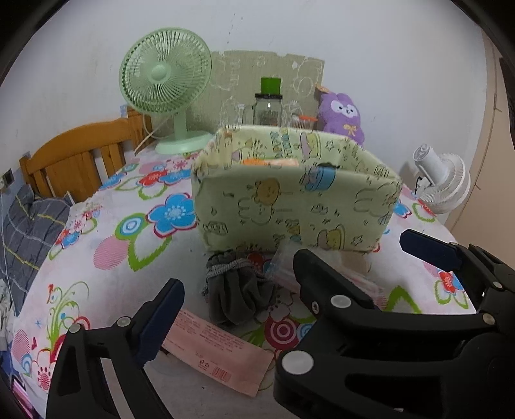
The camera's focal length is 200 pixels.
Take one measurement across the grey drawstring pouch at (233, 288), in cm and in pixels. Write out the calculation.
True size ≈ 5.5 cm
Opposite edges: (205, 287), (275, 291)
Apparent size = √((275 - 205)² + (291 - 287)²) = 70 px
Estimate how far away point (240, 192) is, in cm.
15.2
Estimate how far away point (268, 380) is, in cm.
11.2
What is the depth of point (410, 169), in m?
0.69
